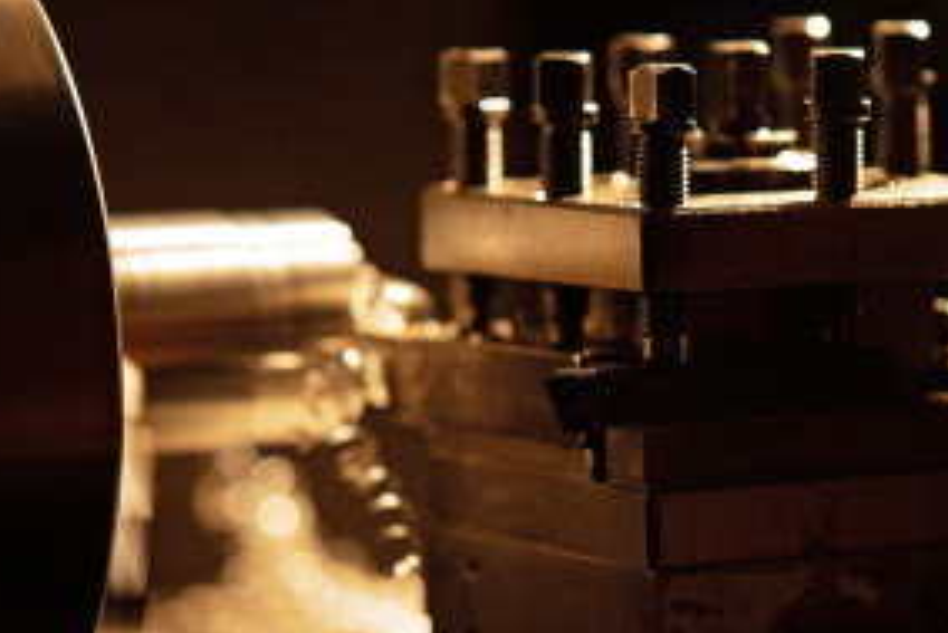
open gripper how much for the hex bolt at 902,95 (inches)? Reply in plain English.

In reality, the hex bolt at 902,95 is 0.5 in wide.

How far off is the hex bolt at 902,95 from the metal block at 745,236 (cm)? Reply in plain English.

The actual distance between the metal block at 745,236 and the hex bolt at 902,95 is close to 10.6 cm.

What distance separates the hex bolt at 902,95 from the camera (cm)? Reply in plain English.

Measured from the camera, the hex bolt at 902,95 is 110.7 cm away.

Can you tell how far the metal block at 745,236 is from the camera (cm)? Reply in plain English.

The metal block at 745,236 appears at a camera distance of 101.6 cm.

